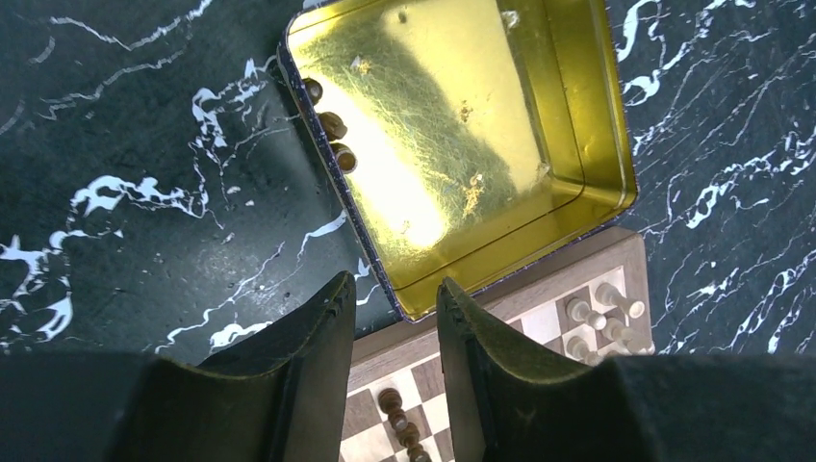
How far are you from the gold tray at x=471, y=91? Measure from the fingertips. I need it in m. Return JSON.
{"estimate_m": 0.164}
